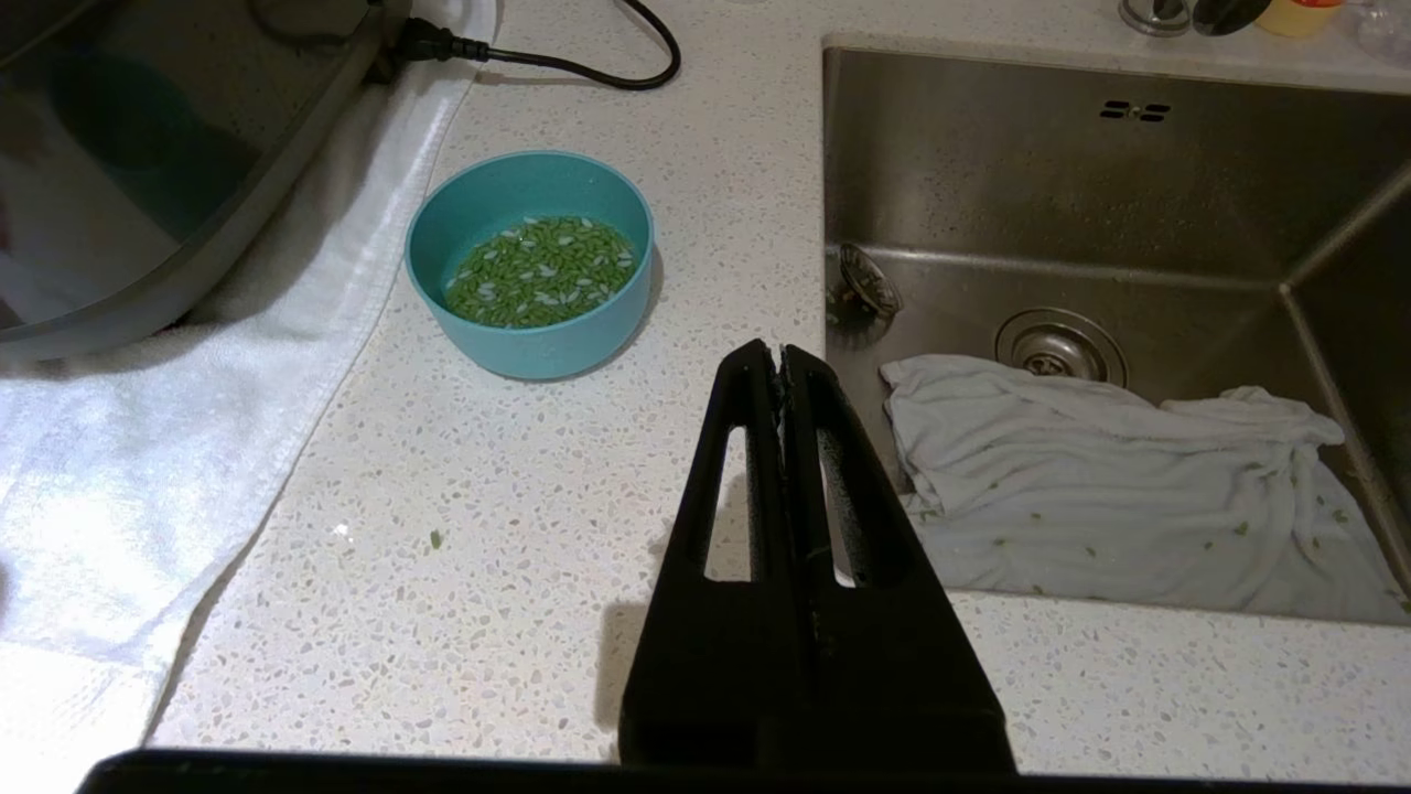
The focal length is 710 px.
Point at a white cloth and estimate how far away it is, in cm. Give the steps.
Location: (1124, 485)
Edge pixels: (902, 468), (1357, 505)
Apparent size = sqrt((1357 - 902)**2 + (505 - 468)**2) = 457 px
Real size ~ 36.6 cm
Depth = focal length * real size / apparent size = 710 * 36.6 / 457 = 56.9 cm
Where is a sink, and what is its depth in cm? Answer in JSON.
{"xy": [1102, 208], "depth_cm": 60.1}
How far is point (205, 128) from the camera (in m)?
0.282
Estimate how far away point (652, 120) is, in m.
0.441
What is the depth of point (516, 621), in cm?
29.5
